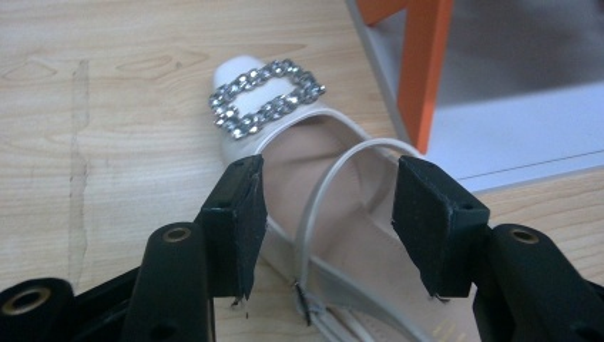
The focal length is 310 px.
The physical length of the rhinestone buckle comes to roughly 2.3 inches.
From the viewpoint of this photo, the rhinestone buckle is 6.1 inches away.
